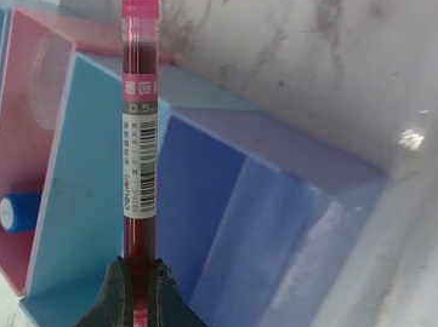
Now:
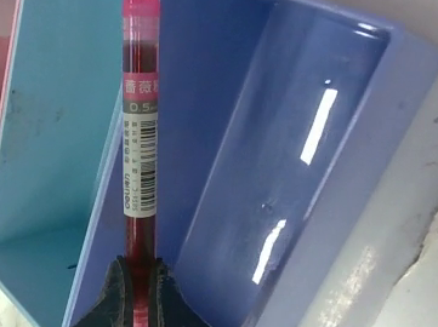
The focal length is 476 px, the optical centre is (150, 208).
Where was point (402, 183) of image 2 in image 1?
[359, 270]
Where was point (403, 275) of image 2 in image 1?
out of view
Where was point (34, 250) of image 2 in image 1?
[68, 299]
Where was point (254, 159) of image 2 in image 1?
[247, 238]
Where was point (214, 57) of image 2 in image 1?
[211, 163]
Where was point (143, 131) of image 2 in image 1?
moved
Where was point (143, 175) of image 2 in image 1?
moved
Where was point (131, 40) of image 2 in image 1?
moved
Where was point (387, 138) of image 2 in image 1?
[347, 234]
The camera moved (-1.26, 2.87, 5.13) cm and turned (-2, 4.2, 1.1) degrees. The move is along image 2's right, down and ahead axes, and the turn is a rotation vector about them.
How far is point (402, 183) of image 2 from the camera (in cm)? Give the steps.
Match in image 1: (359, 270)
Lens distortion: small
With the camera's turn undone = (359, 270) rotated by (2, -4.2, -1.1) degrees = (319, 248)
Disparity in x = 319 - 402 = -83 px
Pixels from centre = 319 - 150 = 169 px
Depth = (focal length · move right - pixels from centre · move ahead) / disparity = (476 · (-1.26) - 169 · 5.13) / (-83) = (-599.76 - 866.97) / (-83) = -1466.73 / (-83) = 17.7 cm
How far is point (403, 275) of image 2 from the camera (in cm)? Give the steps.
Match in image 1: out of view, so can't triangulate
Depth ≈ 18.0 cm
